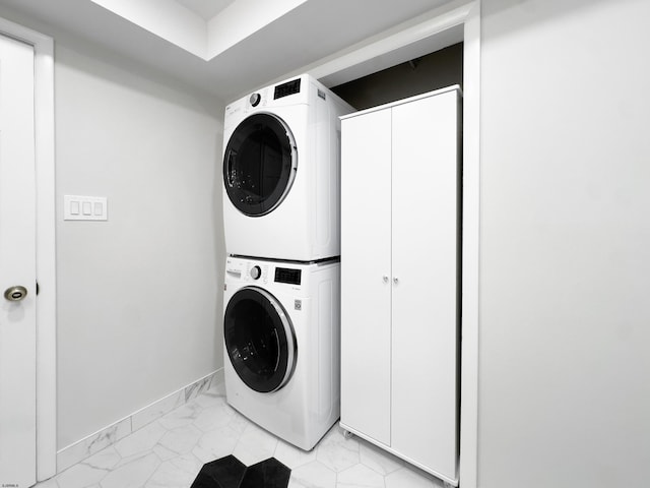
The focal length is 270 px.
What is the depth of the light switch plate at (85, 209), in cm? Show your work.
Opposite edges: (63, 207), (107, 208)
Physical size ≈ 22.5 cm
Apparent size = √((107 − 63)² + (208 − 207)²) = 44 px
Depth = focal length × physical size / apparent size = 270 × 22.5 / 44 = 138.1 cm
